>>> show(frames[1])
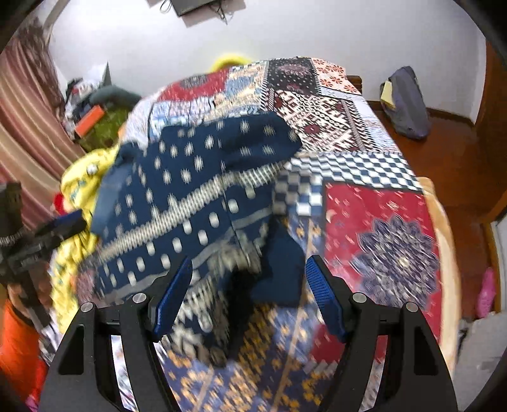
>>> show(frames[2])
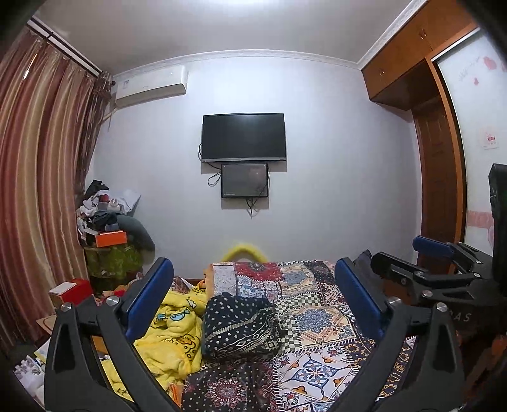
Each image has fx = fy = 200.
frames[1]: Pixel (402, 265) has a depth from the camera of 148 mm.
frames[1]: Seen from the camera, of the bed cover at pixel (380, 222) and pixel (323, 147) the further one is pixel (323, 147).
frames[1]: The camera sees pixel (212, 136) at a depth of 191 mm.
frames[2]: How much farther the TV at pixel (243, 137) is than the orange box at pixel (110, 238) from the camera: 485 mm.
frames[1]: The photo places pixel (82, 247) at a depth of 406 mm.
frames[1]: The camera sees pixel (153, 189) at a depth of 205 mm.
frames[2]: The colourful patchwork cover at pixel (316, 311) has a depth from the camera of 594 mm.
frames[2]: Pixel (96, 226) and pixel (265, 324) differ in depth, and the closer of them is pixel (265, 324).
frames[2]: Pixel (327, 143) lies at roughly 1716 mm from the camera.
